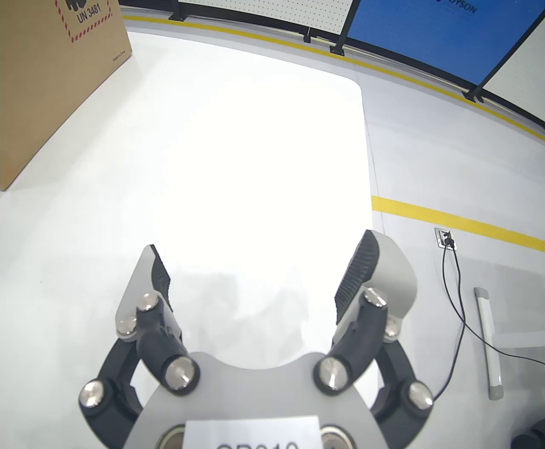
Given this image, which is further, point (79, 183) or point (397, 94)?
point (397, 94)

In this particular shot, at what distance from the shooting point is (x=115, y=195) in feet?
0.726

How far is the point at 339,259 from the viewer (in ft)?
0.732

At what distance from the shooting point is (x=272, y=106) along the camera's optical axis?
1.012 feet

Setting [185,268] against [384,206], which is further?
[384,206]

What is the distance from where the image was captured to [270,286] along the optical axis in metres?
0.204

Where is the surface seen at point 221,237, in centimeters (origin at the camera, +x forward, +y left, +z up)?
(21.7, 4.4, -1.2)

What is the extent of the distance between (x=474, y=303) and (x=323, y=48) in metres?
2.229

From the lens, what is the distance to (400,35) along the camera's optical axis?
1583 millimetres

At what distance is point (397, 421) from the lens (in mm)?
59

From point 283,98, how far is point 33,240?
14.22 inches

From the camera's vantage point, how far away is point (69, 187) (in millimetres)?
219

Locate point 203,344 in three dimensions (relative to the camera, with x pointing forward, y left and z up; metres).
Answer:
(0.179, 0.051, -0.101)

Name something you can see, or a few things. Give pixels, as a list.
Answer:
- cable (455, 298)

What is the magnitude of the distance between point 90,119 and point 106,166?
0.091 metres

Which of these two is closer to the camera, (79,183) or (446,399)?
(79,183)

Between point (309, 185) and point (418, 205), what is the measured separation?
4.018 ft

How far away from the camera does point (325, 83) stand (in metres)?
0.363
